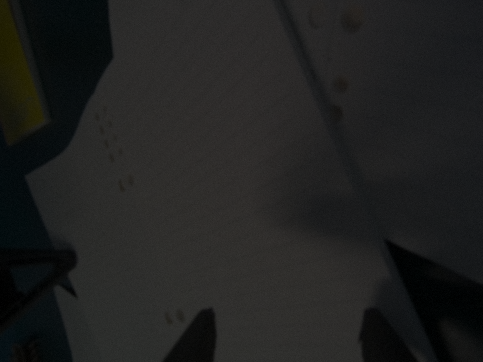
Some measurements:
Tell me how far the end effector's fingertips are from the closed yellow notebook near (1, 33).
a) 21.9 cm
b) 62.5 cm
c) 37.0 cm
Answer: c
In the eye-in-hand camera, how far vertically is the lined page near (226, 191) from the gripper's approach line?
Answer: 1.7 cm up
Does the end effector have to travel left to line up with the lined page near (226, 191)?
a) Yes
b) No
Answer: a
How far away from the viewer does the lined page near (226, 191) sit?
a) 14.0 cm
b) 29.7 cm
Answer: a
